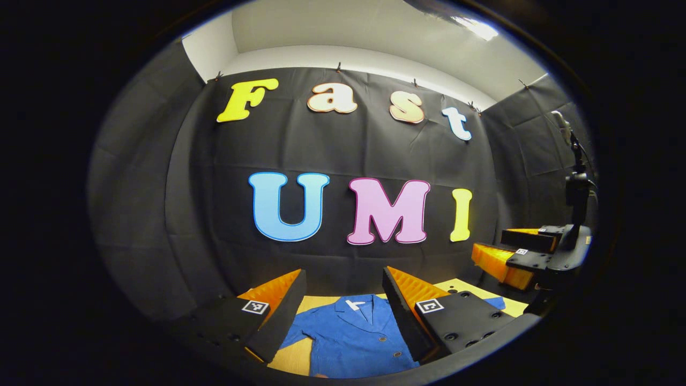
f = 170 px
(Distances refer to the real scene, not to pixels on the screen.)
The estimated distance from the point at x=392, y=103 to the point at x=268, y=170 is 69 cm.
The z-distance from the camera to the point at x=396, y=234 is 69 cm.
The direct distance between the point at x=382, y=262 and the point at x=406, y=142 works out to 62 cm.
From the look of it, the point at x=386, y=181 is 69 cm from the camera.
